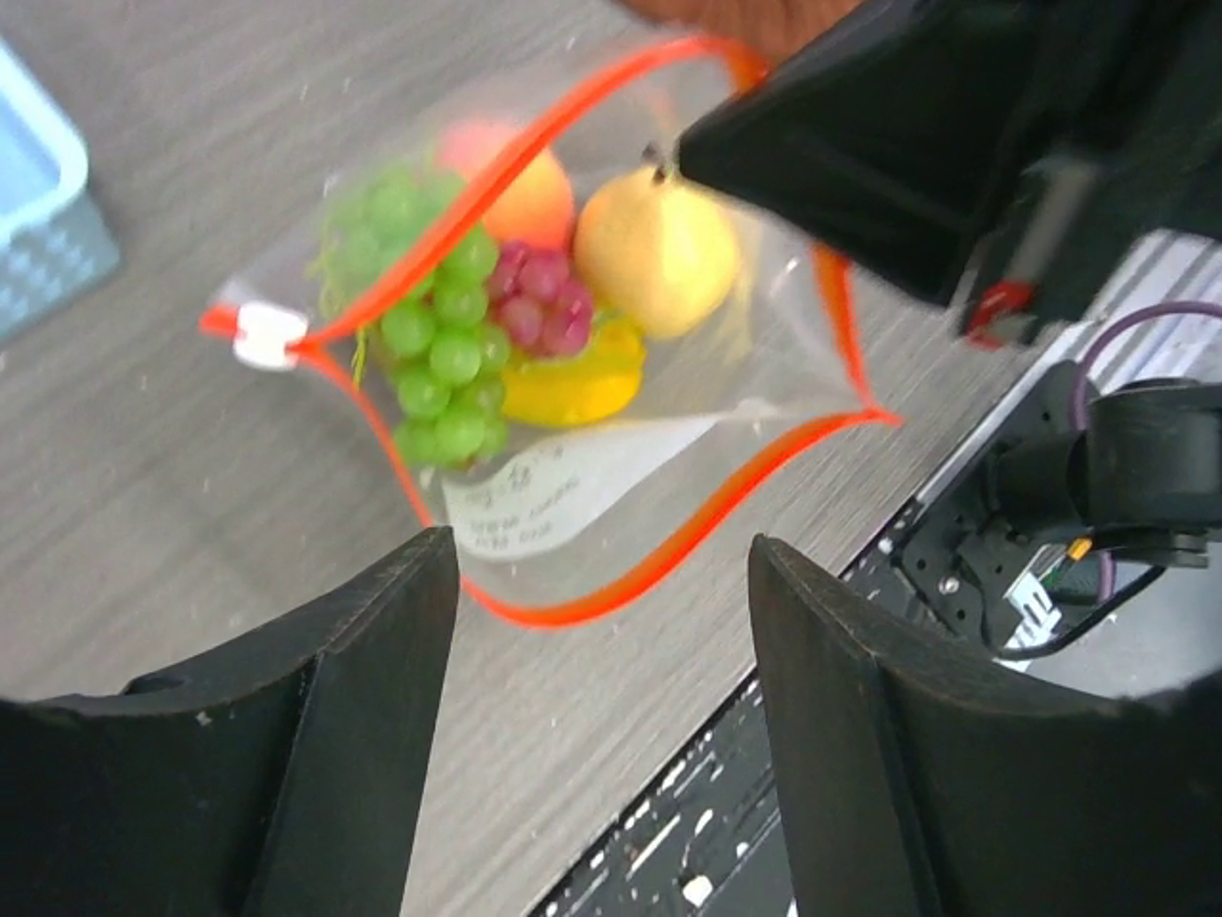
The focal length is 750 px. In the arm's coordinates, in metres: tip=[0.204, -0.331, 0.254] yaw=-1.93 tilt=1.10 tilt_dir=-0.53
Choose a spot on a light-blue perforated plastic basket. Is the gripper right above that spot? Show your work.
Light-blue perforated plastic basket: pixel (58, 247)
Spot straight below the gripper: (497, 572)
Error right in the image ≈ -0.167 m
Error up in the image ≈ 0.122 m
Image right, in the arm's axes = (cos(yaw), sin(yaw)) = (cos(-1.93), sin(-1.93)) = (-0.352, -0.936)
Image up, in the arm's axes = (-sin(yaw), cos(yaw)) = (0.936, -0.352)
Move = error right × image right + error up × image up = -0.167 × (-0.352, -0.936) + 0.122 × (0.936, -0.352) = (0.173, 0.113) m
Target = tip + move = (0.204, -0.331) + (0.173, 0.113) = (0.377, -0.218) m
Distance to move = √(0.173² + 0.113²) = 0.207 m
Lined up (within 0.02 m)? 0.207 ≥ 0.02, so no
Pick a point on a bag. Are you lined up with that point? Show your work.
Bag: pixel (579, 344)
Spot straight below the gripper: (497, 572)
Error right in the image ≈ 0.029 m
Error up in the image ≈ 0.087 m
Image right, in the arm's axes = (cos(yaw), sin(yaw)) = (cos(-1.93), sin(-1.93)) = (-0.352, -0.936)
Image up, in the arm's axes = (-sin(yaw), cos(yaw)) = (0.936, -0.352)
Move = error right × image right + error up × image up = 0.029 × (-0.352, -0.936) + 0.087 × (0.936, -0.352) = (0.071, -0.058) m
Target = tip + move = (0.204, -0.331) + (0.071, -0.058) = (0.275, -0.389) m
Distance to move = √(0.071² + (-0.058)²) = 0.092 m
Lined up (within 0.02 m)? 0.092 ≥ 0.02, so no
